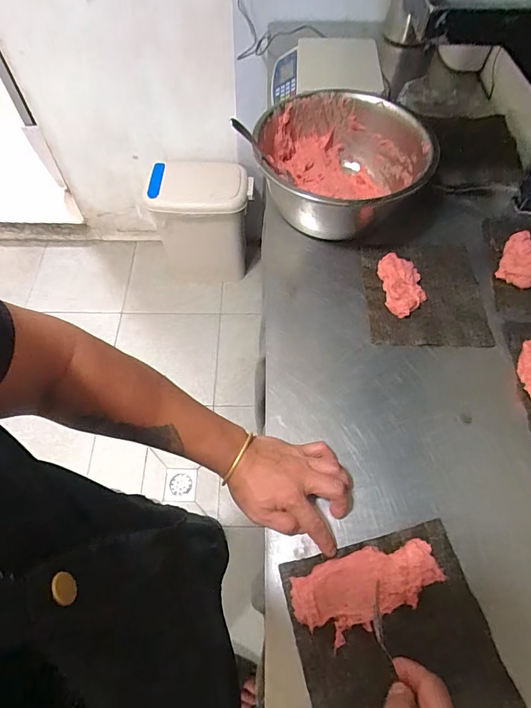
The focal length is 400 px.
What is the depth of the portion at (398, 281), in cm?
62.8
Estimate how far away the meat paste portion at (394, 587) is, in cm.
43.5
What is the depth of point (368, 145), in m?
0.623
